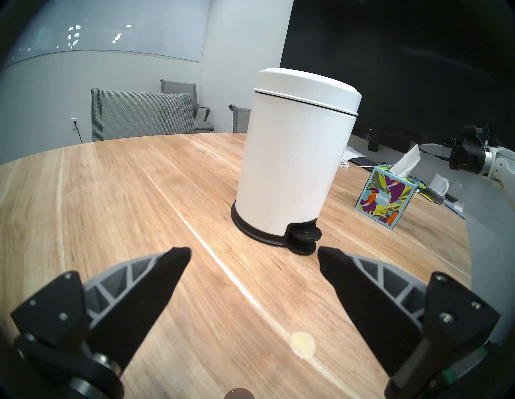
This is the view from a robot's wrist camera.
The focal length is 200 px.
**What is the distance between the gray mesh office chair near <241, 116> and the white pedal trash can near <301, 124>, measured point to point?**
I get 0.984 m.

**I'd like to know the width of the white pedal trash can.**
About 0.153 m, judging by the image.

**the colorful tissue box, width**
Maybe 0.112 m.

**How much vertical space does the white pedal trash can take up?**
It stands 0.259 m high.

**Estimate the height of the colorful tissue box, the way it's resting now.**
It's 0.127 m tall.

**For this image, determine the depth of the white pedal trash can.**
I'd say 0.251 m.

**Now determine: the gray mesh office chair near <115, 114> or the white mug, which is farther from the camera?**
The white mug, by depth.

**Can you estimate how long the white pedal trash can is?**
It comes to about 0.265 m.

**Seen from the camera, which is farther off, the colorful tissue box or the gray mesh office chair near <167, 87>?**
My answer is the gray mesh office chair.

